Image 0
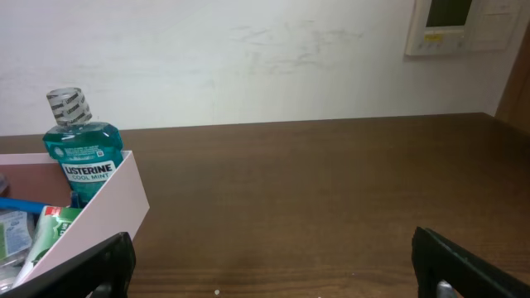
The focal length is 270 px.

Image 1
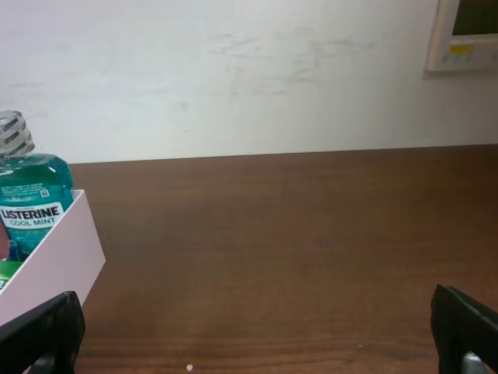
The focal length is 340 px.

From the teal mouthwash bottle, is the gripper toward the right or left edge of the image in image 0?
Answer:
right
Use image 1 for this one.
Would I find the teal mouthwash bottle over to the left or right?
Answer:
left
